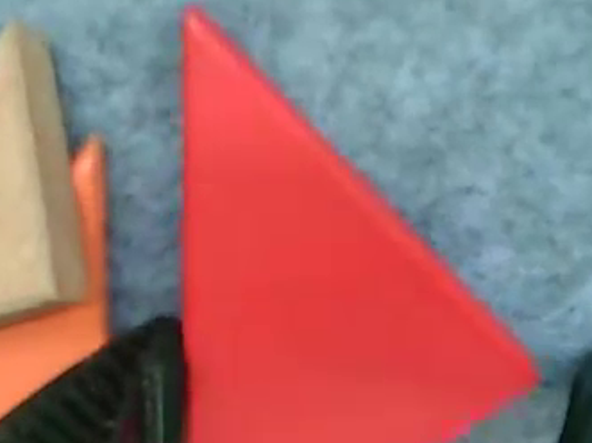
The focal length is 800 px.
Prompt: What's the camera's distance to the spot at pixel <174, 38>?
Response: about 10 centimetres

Prompt: At which pixel can you see a red triangle, and how far away, in cm?
Response: <303, 317>, 10 centimetres

Prompt: In three-dimensional space, how far apart are the spot at pixel <165, 117> and the spot at pixel <553, 284>?
Response: about 6 centimetres

